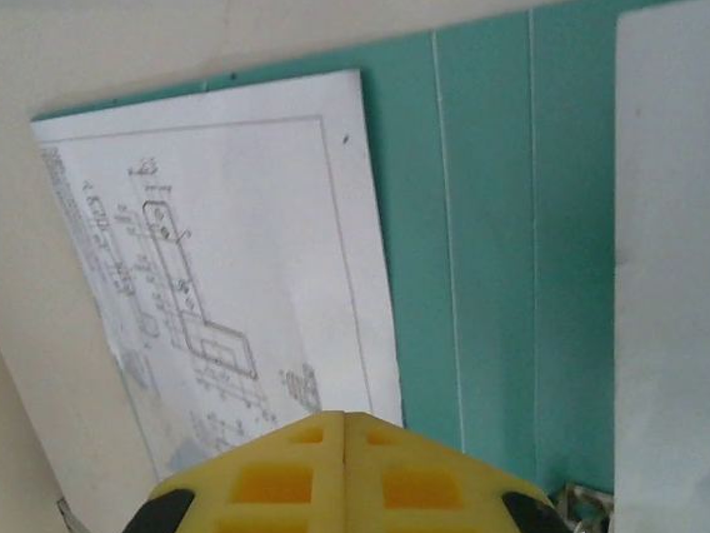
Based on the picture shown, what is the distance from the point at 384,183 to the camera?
12.4 centimetres

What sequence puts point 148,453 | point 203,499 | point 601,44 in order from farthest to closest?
point 148,453, point 601,44, point 203,499

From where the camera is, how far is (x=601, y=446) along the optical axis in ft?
0.370

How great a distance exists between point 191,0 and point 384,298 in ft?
0.349

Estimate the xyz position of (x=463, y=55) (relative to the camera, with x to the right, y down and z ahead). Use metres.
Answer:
(0.022, -0.043, 0.100)

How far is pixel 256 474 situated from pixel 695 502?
93 mm

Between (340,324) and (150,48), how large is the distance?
11.5 cm

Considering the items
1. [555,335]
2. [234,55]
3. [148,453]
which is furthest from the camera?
[148,453]

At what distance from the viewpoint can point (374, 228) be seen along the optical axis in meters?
0.132

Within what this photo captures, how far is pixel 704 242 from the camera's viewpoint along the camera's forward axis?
0.283 feet

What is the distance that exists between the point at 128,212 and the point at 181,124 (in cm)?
6.9

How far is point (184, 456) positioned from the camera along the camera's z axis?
28.3 centimetres

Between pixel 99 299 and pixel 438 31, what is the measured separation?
253mm

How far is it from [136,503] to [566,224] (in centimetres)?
41.8

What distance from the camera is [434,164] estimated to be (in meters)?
0.113

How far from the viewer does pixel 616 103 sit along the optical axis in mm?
87

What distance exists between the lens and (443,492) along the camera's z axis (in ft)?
0.233

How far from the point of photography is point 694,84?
0.261 feet

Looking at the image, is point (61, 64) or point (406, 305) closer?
point (406, 305)

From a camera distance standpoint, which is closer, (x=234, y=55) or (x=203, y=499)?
(x=203, y=499)

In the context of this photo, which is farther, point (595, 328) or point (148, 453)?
point (148, 453)

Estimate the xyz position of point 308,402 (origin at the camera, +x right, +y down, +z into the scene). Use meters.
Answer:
(-0.017, 0.050, 0.182)

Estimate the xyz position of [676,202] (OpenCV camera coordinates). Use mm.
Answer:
(56, -11, 87)
